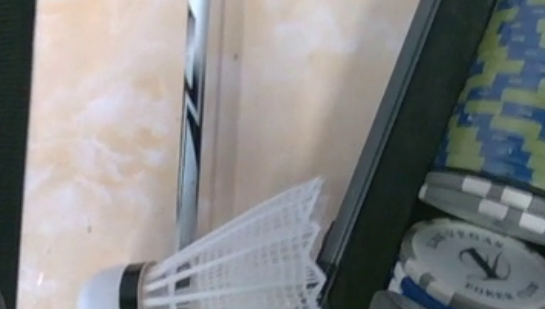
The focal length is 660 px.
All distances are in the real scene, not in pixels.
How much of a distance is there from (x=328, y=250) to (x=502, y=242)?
1.58 inches

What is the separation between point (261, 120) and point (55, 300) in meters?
0.097

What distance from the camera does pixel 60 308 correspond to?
226 millimetres

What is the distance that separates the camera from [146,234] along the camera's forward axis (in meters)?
0.226

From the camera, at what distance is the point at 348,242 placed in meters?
0.167

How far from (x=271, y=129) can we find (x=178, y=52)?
0.043m

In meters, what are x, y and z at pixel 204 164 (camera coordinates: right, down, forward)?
(-0.024, 0.004, 0.228)

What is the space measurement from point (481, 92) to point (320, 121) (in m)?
0.072

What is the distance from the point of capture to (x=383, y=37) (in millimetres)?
226

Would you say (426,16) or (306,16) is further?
(306,16)

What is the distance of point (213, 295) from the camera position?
169mm

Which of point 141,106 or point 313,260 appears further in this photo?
point 141,106

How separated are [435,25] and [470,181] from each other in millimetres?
43

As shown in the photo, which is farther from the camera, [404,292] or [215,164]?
[215,164]

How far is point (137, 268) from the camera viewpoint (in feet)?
0.622

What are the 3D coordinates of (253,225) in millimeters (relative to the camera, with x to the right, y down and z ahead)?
(-5, 19, 176)

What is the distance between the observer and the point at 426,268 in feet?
0.523

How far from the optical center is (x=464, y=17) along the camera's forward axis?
17.3 centimetres

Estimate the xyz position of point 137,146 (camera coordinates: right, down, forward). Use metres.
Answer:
(-0.048, -0.003, 0.231)

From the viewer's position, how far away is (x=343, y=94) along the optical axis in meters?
0.225

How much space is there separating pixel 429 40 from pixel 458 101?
0.67 inches
